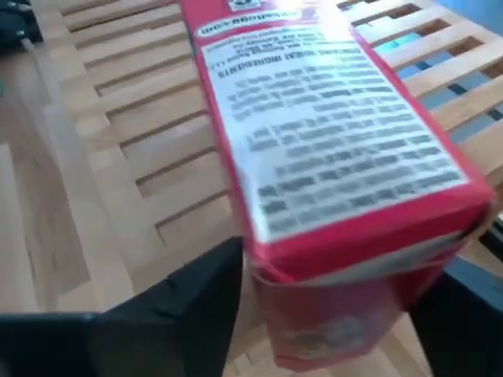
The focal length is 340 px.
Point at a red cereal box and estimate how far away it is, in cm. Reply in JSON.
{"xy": [364, 197], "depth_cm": 5.7}
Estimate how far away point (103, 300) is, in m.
0.287
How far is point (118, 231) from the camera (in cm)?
13.4
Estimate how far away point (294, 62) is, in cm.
7.9
